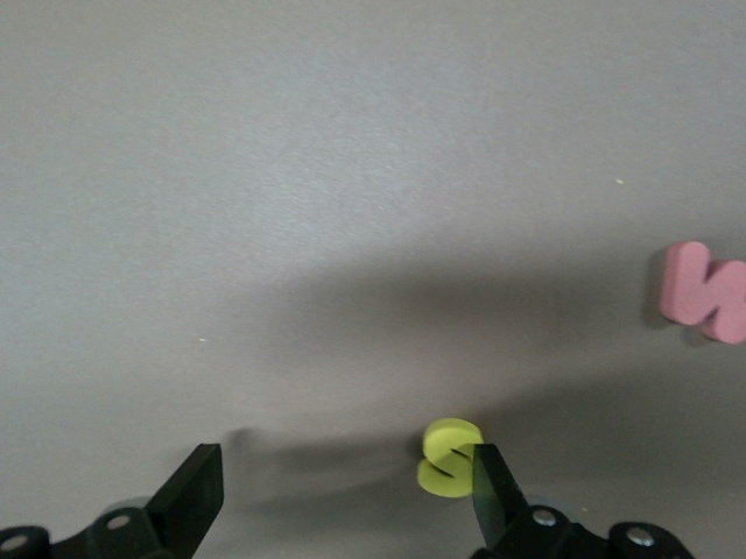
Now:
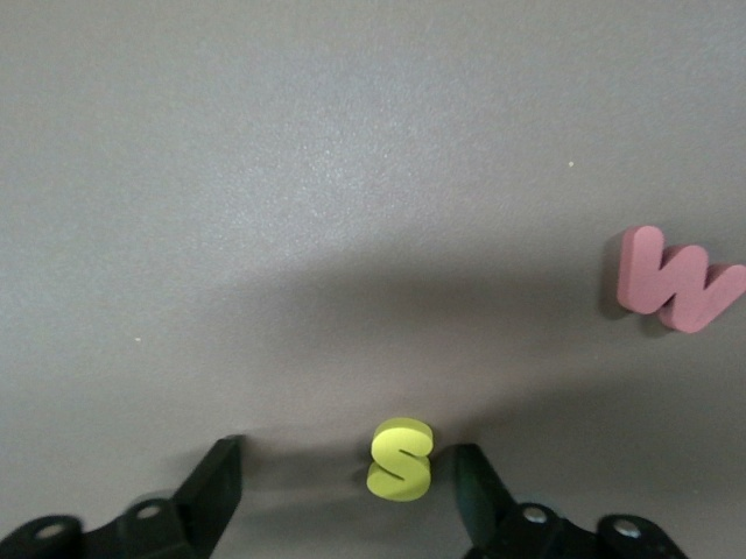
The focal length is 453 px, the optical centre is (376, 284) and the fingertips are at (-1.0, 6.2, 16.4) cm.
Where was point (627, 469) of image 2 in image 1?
[663, 469]
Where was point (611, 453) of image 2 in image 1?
[648, 453]
